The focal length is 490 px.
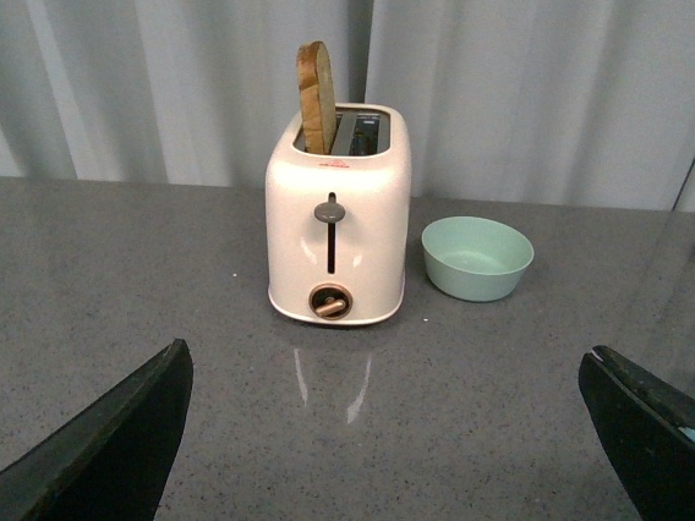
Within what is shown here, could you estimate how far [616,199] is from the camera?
730 millimetres

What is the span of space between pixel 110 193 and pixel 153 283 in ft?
0.89

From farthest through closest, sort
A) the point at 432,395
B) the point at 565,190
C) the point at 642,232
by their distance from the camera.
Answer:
the point at 565,190, the point at 642,232, the point at 432,395

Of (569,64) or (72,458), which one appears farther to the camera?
(569,64)

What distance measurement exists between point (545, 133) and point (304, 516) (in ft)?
1.91

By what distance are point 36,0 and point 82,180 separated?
0.864 feet

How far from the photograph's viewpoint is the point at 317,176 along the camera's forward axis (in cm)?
39.0

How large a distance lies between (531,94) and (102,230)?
1.943 feet

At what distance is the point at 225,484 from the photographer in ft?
1.09

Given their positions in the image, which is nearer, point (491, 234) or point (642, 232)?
point (491, 234)

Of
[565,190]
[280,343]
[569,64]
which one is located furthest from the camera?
[565,190]

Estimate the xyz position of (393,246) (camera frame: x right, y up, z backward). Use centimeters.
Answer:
(3.9, 1.2, -42.2)

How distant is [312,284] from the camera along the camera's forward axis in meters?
0.43

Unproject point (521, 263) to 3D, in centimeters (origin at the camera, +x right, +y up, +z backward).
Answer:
(18.5, -0.3, -52.2)

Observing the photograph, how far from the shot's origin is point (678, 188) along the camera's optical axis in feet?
2.36

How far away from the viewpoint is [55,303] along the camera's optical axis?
497 millimetres

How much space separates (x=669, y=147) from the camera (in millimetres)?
679

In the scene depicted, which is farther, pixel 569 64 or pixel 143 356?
pixel 569 64

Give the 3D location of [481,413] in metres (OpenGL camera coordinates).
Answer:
(0.107, -0.123, -0.392)

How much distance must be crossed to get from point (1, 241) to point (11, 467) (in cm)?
66.4

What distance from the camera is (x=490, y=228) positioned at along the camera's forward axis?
0.58 meters

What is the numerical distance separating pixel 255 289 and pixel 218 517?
0.25m

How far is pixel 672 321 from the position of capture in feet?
1.65
